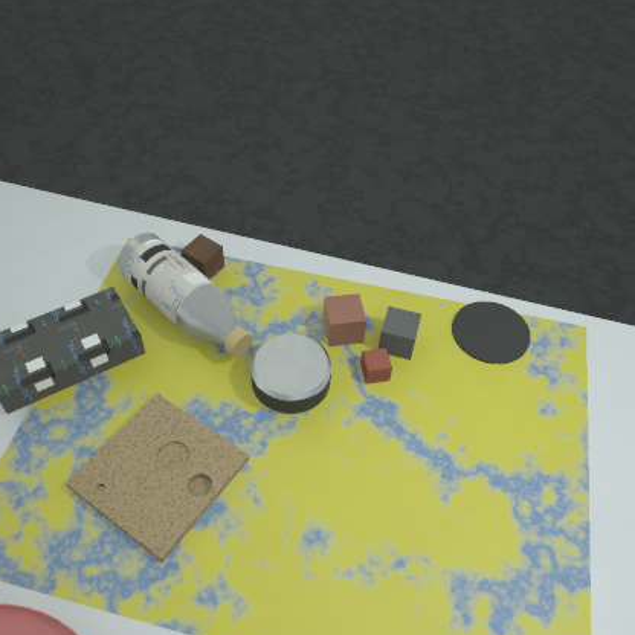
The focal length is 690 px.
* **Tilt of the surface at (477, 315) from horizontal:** 0°
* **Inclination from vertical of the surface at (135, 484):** 90°
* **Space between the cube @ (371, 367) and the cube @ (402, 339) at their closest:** 0.01 metres
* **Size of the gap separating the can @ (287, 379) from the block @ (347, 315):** 0.02 metres
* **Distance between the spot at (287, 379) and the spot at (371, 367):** 0.09 metres
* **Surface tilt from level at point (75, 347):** 0°
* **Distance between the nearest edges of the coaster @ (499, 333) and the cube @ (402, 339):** 0.04 metres
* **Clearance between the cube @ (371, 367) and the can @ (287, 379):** 0.04 metres
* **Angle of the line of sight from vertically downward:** 39°
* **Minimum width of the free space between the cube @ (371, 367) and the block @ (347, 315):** 0.03 metres
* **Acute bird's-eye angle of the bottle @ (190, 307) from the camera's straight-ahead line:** 48°
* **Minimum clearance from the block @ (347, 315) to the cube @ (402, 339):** 0.02 metres
